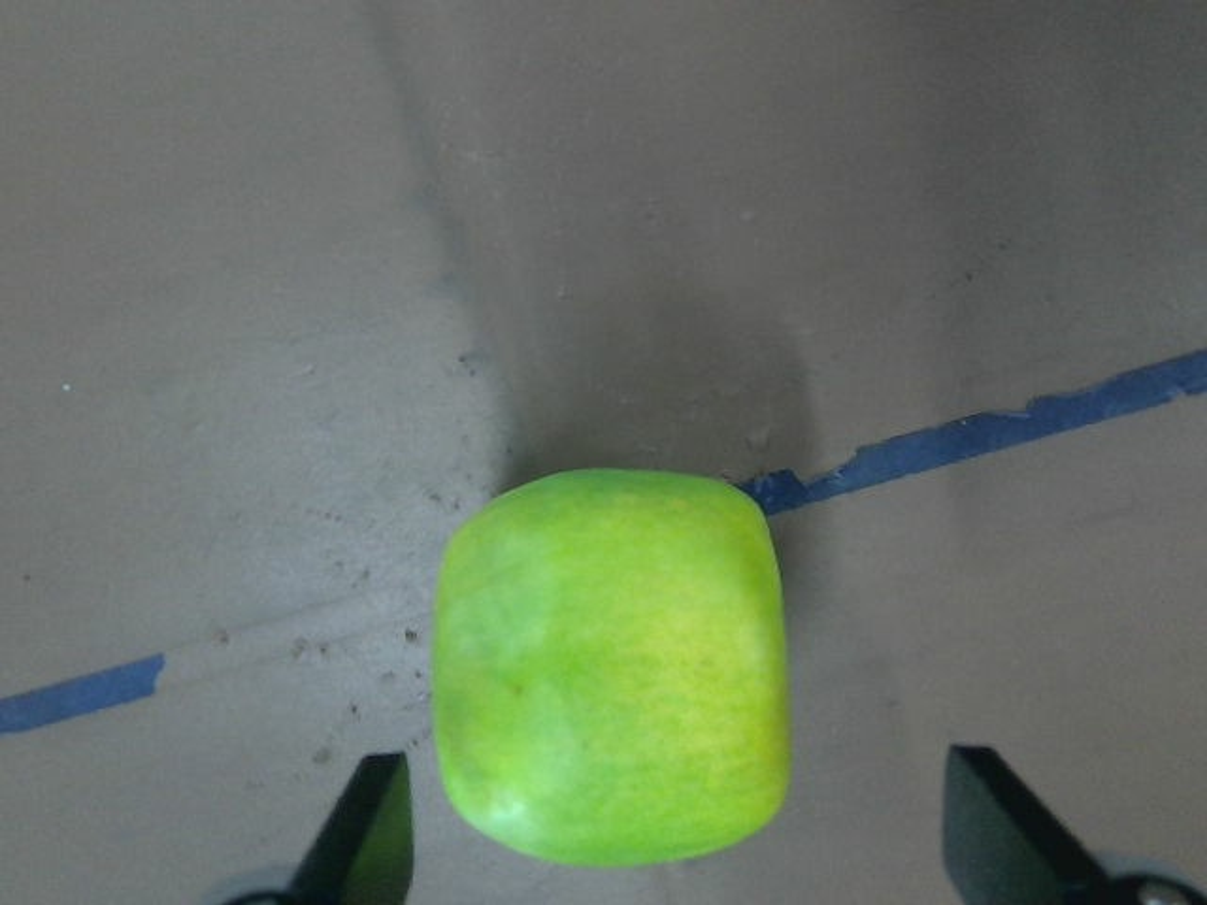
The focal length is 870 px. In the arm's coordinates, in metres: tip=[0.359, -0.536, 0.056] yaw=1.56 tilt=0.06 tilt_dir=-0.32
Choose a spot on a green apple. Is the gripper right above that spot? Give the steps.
Green apple: at (610, 674)
Going straight down, the gripper lands at: (674, 773)
Offset right in the image ~ -0.011 m
Offset up in the image ~ 0.024 m
Image right, in the arm's axes = (cos(yaw), sin(yaw)) = (cos(1.56), sin(1.56)) = (0.011, 1.000)
Image up, in the arm's axes = (-sin(yaw), cos(yaw)) = (-1.000, 0.011)
Move = offset right * image right + offset up * image up = -0.011 * (0.011, 1.000) + 0.024 * (-1.000, 0.011) = (-0.024, -0.011) m
Target = tip + move = (0.359, -0.536) + (-0.024, -0.011) = (0.335, -0.547) m
Length of the move = sqrt((-0.024)**2 + (-0.011)**2) = 0.026 m
Lined up (within 0.02 m)? 0.026 >= 0.02, so no
